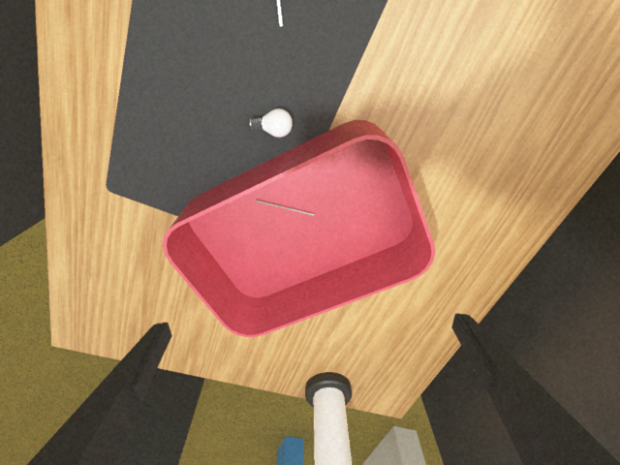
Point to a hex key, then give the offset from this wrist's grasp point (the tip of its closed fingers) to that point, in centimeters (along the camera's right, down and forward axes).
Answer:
[279,13], offset (-3.2, -26.0, 21.6)

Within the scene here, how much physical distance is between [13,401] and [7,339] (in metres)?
0.54

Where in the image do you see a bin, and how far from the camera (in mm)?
(299, 251), 478 mm

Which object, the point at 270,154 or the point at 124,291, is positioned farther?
the point at 124,291

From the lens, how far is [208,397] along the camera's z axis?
1873mm

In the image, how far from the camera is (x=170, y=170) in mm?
419

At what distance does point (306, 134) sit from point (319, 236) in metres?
0.14

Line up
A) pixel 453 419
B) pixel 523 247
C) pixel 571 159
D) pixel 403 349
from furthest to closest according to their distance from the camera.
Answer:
pixel 453 419 > pixel 403 349 > pixel 523 247 > pixel 571 159

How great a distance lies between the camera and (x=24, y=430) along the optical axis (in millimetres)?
2011

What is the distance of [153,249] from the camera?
1.571ft

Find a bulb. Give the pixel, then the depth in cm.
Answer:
(273, 123), 36.3 cm

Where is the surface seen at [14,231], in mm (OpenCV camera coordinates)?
(-692, -3, 758)

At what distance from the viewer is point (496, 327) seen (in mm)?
622

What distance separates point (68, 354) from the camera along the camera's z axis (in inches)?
66.31

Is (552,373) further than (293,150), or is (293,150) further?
(552,373)

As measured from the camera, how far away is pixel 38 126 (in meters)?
0.73

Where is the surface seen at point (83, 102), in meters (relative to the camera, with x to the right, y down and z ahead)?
(-0.265, -0.152, 0.379)

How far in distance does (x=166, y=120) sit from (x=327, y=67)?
201 millimetres

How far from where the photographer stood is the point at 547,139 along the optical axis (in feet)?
1.33

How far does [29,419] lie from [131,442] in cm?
147.0
